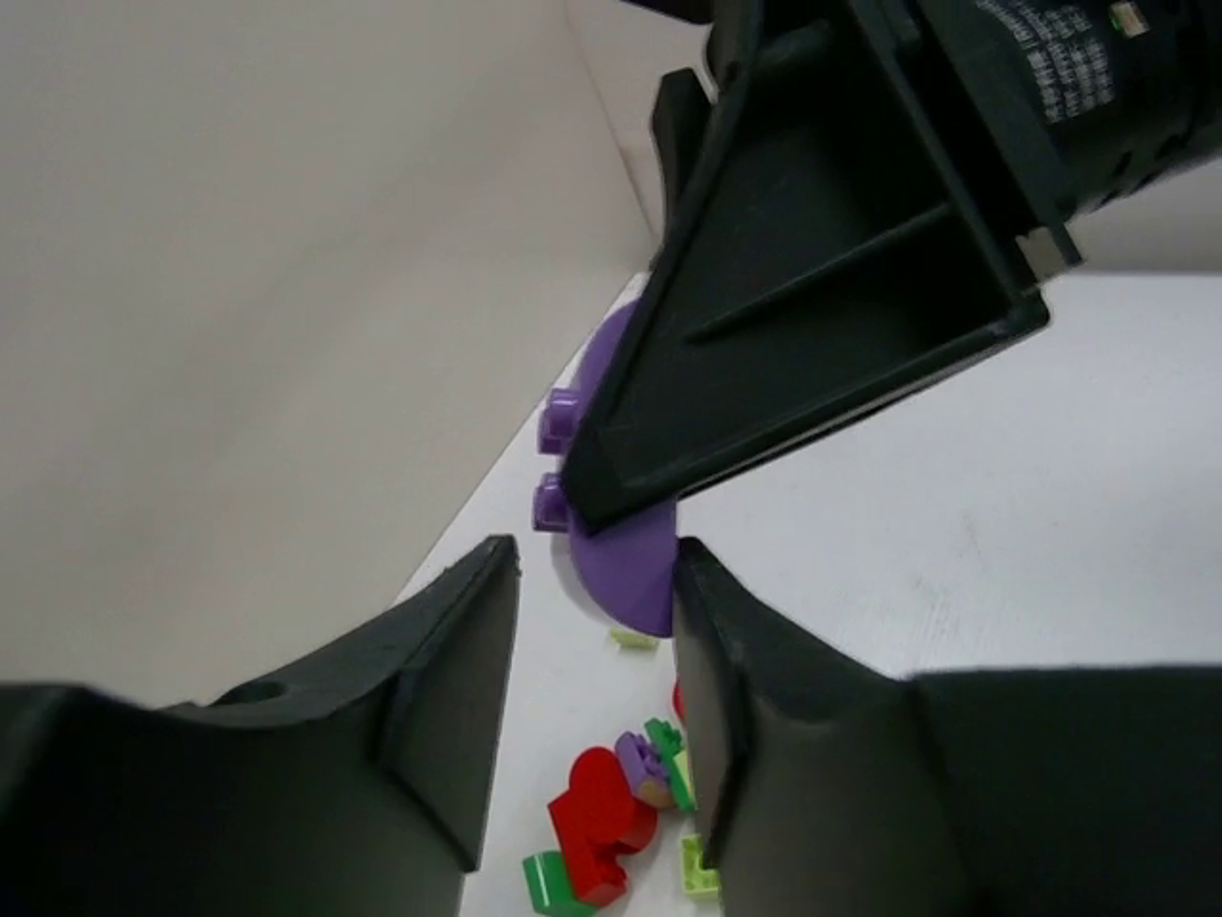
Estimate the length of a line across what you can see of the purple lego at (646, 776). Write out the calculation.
True size ≈ 5.5 cm
Endpoints: (627, 732), (661, 809)
Apparent size = √((661 - 627)² + (809 - 732)²) = 84 px
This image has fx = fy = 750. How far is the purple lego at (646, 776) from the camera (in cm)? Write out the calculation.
Distance = focal length · true size / apparent size = 750 · 5.5 / 84 = 49.1 cm
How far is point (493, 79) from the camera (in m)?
0.701
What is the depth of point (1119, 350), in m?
0.596
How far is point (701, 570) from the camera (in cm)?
11.9
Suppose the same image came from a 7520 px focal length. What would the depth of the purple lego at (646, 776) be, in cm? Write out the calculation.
Distance = focal length · true size / apparent size = 7520 · 5.5 / 84 = 492.4 cm
